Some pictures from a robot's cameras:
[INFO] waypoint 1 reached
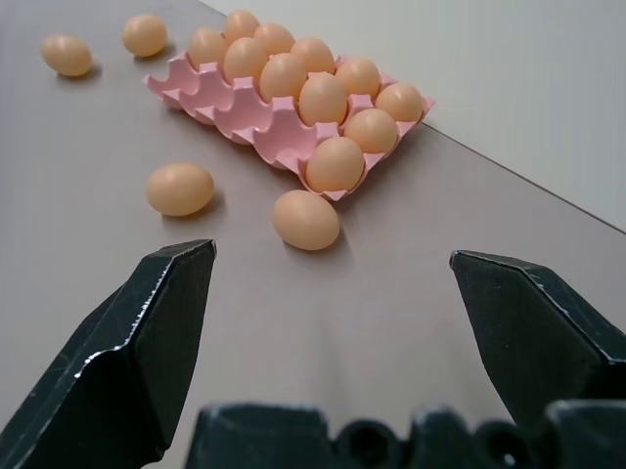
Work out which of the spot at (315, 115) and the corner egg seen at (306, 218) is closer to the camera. corner egg seen at (306, 218)
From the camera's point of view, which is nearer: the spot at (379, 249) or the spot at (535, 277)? spot at (535, 277)
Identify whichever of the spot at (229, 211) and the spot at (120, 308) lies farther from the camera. spot at (229, 211)
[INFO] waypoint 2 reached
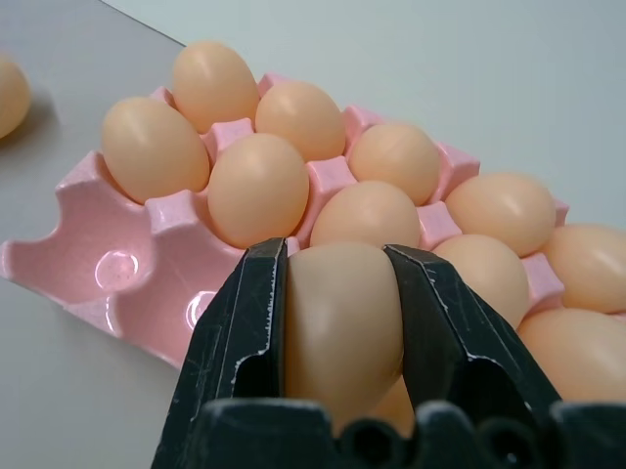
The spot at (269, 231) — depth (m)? 0.146
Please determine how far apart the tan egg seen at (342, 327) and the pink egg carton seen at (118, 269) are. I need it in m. 0.115
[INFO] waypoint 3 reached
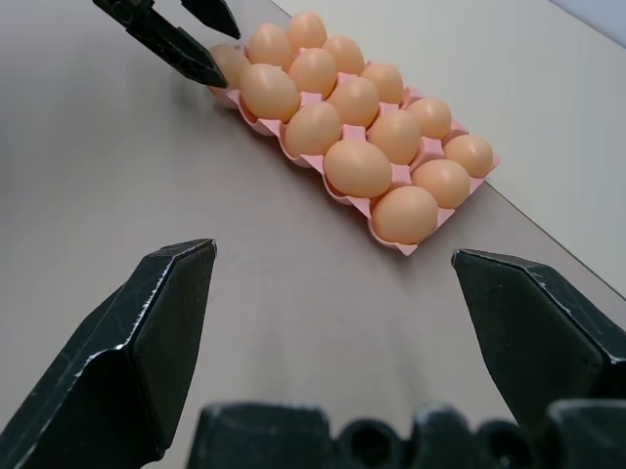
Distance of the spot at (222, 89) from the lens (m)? 0.305
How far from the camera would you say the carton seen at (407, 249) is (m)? 0.256
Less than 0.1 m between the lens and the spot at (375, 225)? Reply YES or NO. NO.
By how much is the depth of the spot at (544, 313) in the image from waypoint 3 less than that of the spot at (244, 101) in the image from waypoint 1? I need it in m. 0.261
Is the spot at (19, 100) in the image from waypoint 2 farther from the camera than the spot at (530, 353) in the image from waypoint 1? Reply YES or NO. YES.
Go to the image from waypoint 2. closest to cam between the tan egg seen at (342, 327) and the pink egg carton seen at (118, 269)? tan egg
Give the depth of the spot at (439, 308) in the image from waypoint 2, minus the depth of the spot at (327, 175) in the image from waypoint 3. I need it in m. -0.205
